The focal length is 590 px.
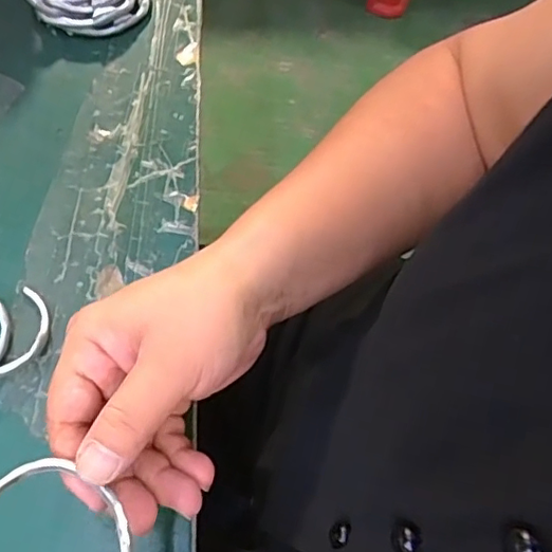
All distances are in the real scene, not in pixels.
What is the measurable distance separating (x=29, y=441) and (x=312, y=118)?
108.3 cm

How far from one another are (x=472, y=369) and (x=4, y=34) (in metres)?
0.35

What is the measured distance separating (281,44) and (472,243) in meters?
1.19

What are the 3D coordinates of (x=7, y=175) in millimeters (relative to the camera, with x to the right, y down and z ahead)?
(-161, -61, 333)

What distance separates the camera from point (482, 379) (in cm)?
20.4

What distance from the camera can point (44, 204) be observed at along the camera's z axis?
332 mm

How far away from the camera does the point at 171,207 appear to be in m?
0.34

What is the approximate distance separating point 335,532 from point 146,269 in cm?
16.3

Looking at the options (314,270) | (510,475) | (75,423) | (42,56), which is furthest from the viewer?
(42,56)

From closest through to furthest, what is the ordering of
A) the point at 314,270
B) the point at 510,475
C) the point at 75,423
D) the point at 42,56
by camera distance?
the point at 510,475, the point at 75,423, the point at 314,270, the point at 42,56

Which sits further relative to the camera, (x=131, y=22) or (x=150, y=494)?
(x=131, y=22)

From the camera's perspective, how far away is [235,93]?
1254mm

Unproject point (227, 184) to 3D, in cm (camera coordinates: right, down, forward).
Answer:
(-10.2, -18.2, 115.8)

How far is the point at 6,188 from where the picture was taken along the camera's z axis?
12.99 inches

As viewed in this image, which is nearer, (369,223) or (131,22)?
(369,223)

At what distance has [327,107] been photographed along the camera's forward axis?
128.3 cm

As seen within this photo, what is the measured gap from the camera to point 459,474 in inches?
7.80

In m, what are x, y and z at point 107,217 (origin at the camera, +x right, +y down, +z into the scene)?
(-0.099, -0.034, 0.331)

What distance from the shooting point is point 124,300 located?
240 mm

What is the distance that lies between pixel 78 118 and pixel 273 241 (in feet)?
0.57

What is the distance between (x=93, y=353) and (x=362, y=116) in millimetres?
194

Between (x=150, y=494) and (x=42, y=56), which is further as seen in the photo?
(x=42, y=56)

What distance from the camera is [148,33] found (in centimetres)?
38.6
